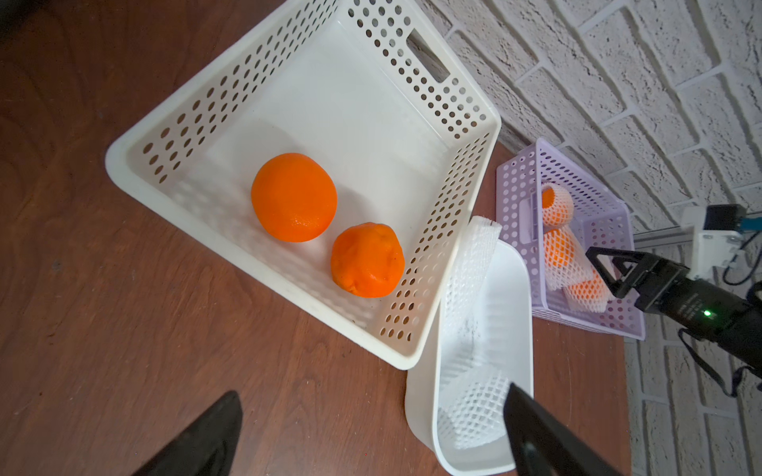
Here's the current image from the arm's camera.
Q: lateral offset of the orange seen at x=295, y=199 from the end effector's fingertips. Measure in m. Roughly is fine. Left 0.07 meters.
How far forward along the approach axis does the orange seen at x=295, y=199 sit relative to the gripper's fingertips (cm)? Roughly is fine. 16 centimeters.
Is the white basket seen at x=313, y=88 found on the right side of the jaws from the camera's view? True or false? False.
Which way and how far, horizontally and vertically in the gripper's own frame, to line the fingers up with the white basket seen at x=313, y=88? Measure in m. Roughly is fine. Left 0.07 meters; up 0.10 meters.
